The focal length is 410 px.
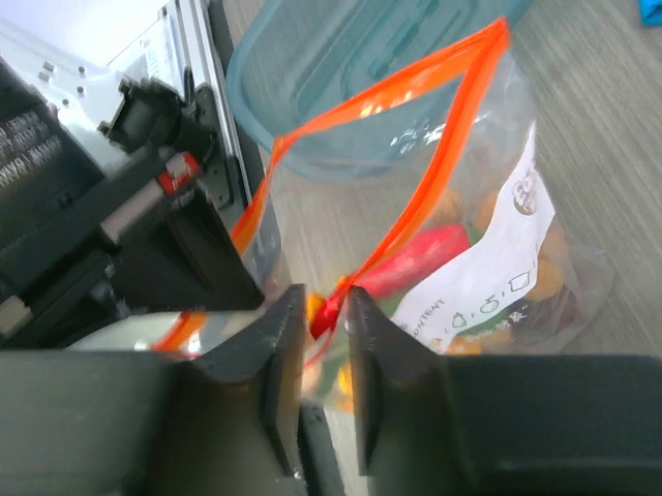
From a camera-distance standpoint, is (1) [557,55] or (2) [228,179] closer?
(1) [557,55]

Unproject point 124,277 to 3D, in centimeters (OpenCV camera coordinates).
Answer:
(-8.7, 1.3, 16.8)

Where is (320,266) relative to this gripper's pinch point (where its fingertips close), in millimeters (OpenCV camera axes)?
(-11, 2, 287)

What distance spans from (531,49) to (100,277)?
1.308ft

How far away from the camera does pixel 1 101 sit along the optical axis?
5.07 inches

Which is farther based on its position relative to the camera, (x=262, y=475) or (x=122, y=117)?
(x=122, y=117)

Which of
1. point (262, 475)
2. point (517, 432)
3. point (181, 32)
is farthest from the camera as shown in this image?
point (181, 32)

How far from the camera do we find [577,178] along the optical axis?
332mm

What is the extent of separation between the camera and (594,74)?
1.117 feet

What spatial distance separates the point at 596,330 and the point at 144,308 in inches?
12.40

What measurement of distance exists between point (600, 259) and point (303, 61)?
0.387 m

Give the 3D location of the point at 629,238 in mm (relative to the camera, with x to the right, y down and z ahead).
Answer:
(228, -7, 307)

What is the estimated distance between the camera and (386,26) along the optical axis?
45.1cm

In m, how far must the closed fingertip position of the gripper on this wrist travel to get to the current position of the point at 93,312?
0.087

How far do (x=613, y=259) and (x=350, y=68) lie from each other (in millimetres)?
331

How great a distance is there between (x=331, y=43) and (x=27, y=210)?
17.03 inches

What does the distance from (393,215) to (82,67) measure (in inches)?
13.42

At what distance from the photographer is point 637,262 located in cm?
30.2

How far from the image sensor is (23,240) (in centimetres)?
12.3

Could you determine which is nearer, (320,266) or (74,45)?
(320,266)

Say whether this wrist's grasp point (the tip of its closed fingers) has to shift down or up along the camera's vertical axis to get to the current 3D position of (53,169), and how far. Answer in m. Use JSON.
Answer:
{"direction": "up", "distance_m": 0.045}

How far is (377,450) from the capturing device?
0.082 metres

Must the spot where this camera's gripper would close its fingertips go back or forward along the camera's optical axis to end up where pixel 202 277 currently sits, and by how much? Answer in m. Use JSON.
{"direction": "forward", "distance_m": 0.047}

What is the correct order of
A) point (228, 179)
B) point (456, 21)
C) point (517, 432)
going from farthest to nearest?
point (228, 179) > point (456, 21) > point (517, 432)

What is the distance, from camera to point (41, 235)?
0.416 ft

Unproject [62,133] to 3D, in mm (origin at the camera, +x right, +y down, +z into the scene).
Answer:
(-98, -41, 145)

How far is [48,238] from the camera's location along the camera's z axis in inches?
5.04
